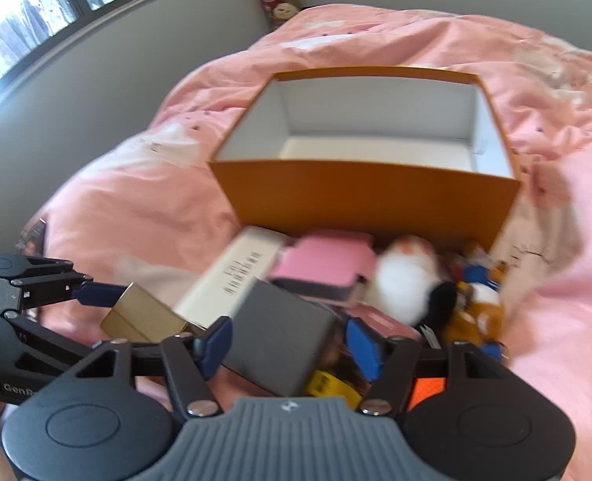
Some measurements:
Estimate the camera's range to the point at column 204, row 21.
52.7 in
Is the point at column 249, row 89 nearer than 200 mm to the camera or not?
no
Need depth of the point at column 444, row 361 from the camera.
3.1 in
